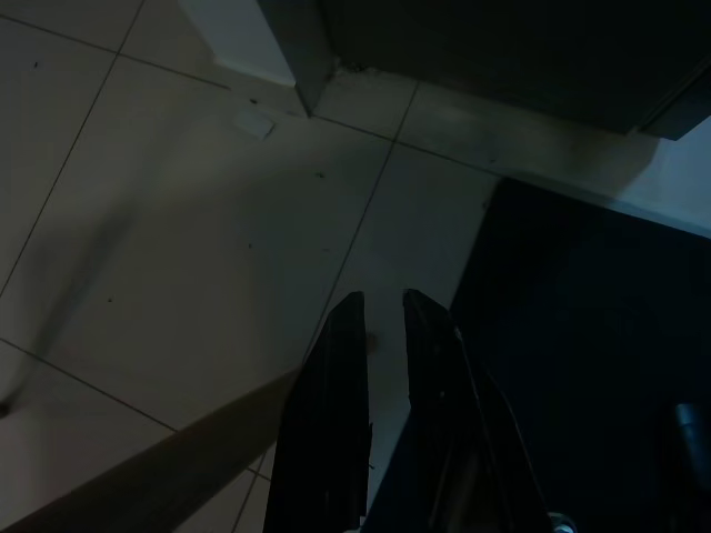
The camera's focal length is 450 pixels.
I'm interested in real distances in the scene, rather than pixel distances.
the point at (623,225) → the point at (641,188) length:
0.07 metres
the point at (230,72) distance to camera:
0.81 metres
the point at (30,201) observed depth:
0.93 metres
the point at (122,63) depth value:
0.95 metres
the point at (53,287) distance from lens:
0.89 metres
